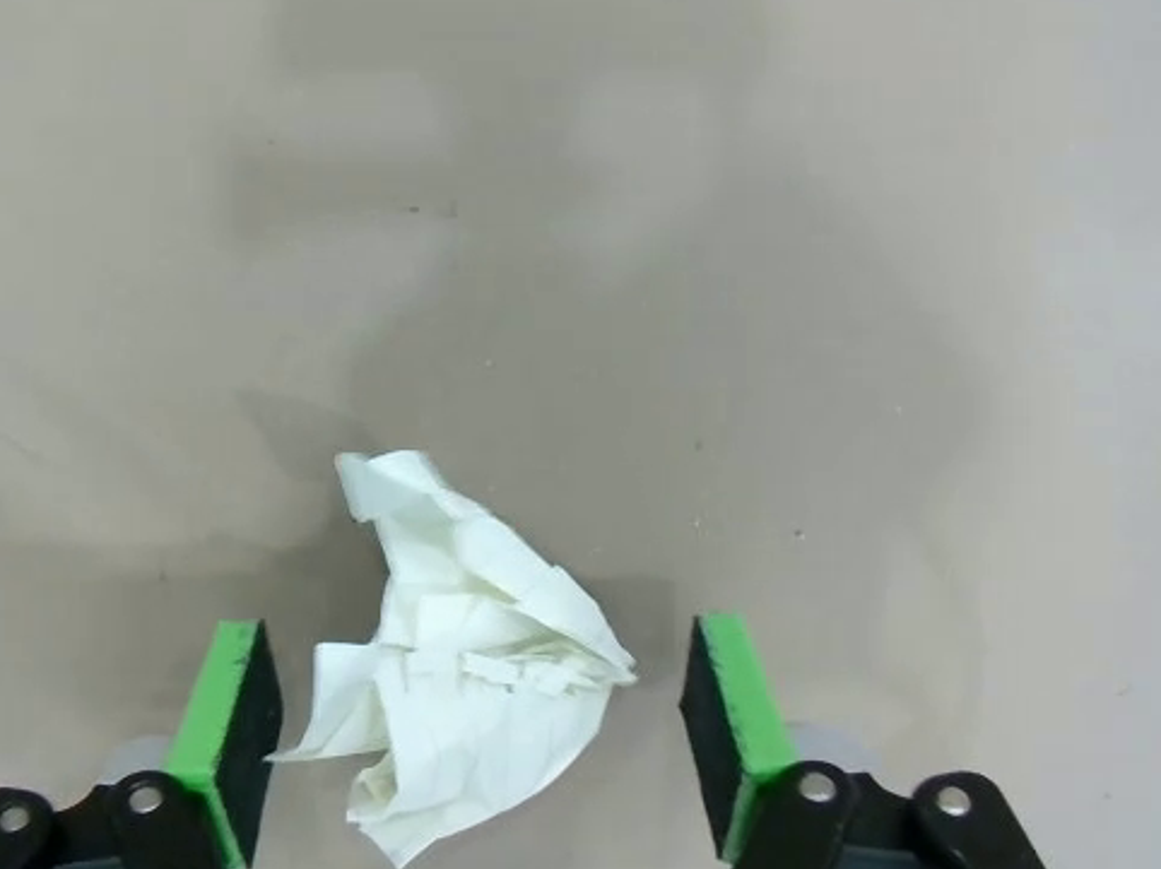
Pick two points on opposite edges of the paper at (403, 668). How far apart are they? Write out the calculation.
Real size: about 4.7 cm
Edges: (325, 758), (519, 537)
Size in the image = sqrt((519 - 325)^2 + (758 - 537)^2) = 294 px
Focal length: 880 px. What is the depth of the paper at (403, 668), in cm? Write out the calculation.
Distance = focal length * real size / size in the image = 880 * 4.7 / 294 = 14.1 cm
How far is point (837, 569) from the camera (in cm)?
15.3
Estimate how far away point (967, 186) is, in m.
0.134
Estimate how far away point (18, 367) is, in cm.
13.8
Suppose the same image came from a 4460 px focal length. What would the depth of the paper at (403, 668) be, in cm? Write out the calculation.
Distance = focal length * real size / size in the image = 4460 * 4.7 / 294 = 71.3 cm
